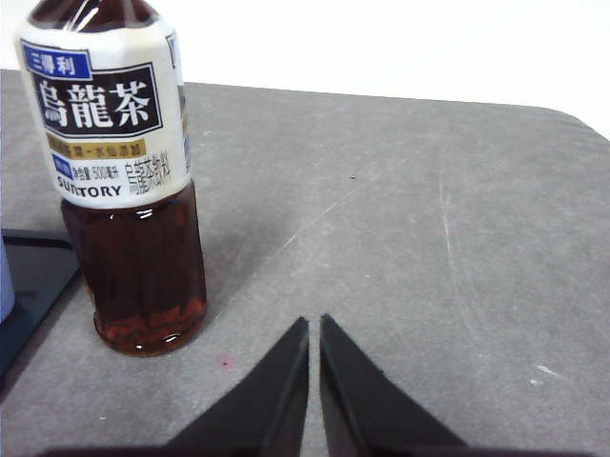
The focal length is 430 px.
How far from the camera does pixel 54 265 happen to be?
29.6 centimetres

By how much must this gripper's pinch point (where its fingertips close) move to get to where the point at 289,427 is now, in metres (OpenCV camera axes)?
(-0.006, 0.011, -0.037)

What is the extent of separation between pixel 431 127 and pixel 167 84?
0.464 m

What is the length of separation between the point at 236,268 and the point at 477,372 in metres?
0.173

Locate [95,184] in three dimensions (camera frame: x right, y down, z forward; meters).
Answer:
(-0.092, -0.018, 0.183)

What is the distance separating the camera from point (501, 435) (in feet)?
0.732

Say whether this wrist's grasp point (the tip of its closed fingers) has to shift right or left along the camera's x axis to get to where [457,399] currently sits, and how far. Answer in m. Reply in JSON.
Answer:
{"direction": "right", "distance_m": 0.079}

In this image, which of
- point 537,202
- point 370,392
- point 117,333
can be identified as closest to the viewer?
point 370,392

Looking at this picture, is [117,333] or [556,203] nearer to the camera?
[117,333]

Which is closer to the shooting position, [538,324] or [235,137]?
[538,324]

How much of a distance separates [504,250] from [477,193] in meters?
0.096

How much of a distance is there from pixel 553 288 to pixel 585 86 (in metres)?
0.504

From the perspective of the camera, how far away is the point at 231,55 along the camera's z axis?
0.643 metres

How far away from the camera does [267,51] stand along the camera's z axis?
0.641 meters

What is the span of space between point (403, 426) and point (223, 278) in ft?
0.807

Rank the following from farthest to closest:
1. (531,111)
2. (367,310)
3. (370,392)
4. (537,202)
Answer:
(531,111) > (537,202) > (367,310) > (370,392)

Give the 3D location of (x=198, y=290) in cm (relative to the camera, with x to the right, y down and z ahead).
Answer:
(-6.6, 3.7, 25.0)

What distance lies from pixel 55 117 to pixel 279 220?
217mm

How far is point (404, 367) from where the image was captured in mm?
253

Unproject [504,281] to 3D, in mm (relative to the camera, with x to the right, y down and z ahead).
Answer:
(145, 41, 326)

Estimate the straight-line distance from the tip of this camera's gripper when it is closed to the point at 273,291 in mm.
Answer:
177

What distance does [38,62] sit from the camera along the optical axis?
0.521 ft

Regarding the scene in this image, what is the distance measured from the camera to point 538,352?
10.67 inches

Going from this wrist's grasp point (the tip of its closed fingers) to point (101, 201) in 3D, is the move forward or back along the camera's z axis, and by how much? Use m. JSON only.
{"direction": "forward", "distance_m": 0.065}

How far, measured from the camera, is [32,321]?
251 millimetres

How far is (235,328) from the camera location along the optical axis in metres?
0.268

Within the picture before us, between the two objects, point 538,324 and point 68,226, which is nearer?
point 68,226
